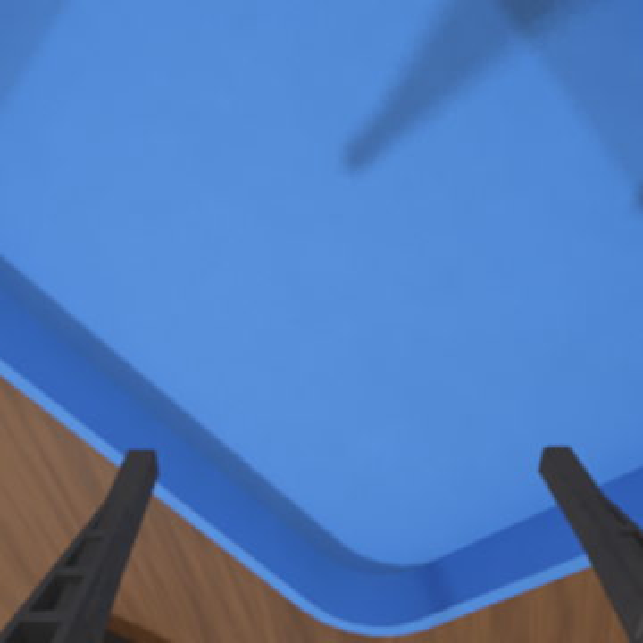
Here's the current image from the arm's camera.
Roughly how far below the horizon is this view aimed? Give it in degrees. 60°
